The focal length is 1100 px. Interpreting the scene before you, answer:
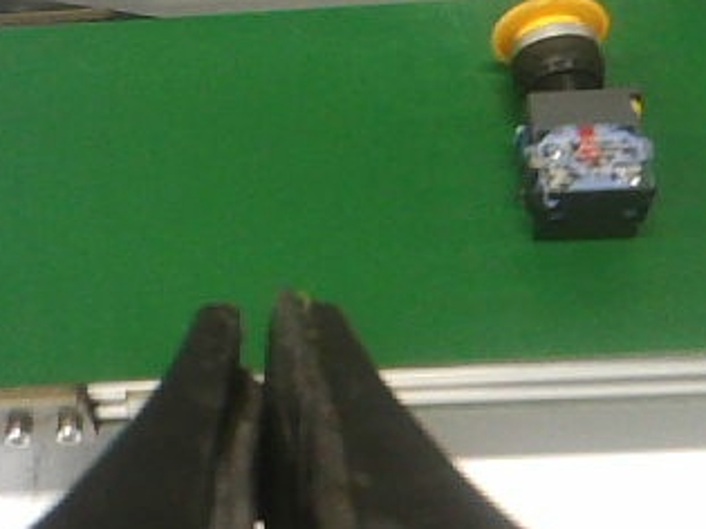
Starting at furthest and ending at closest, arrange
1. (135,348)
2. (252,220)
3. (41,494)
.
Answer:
(41,494) → (252,220) → (135,348)

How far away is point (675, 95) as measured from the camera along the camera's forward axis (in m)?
0.381

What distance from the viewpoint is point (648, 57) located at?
1.280ft

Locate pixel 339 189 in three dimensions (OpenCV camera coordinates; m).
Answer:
(-0.004, -0.025, 0.362)

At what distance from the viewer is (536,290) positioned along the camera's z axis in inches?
13.48

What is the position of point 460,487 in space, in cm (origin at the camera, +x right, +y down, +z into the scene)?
(0.8, 1.6, 8.5)

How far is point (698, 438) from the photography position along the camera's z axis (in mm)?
395

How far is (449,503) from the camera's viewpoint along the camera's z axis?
8.2 cm

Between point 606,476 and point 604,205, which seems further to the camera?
point 606,476

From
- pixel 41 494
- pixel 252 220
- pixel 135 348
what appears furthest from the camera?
pixel 41 494

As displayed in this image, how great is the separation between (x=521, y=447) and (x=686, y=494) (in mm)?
54

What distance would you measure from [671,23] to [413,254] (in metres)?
0.136

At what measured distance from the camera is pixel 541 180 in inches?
13.10

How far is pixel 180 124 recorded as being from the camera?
37.5 centimetres

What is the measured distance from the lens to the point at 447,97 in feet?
1.250

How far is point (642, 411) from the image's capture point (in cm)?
40.0

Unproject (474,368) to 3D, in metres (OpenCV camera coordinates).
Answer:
(0.035, 0.030, 0.331)

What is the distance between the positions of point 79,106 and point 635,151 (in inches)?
7.36

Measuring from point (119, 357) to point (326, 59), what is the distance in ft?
0.434

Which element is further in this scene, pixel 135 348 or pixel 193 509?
pixel 135 348

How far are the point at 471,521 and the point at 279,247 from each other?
27.3 centimetres

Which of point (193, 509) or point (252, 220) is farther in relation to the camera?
point (252, 220)

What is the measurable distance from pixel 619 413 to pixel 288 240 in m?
0.135
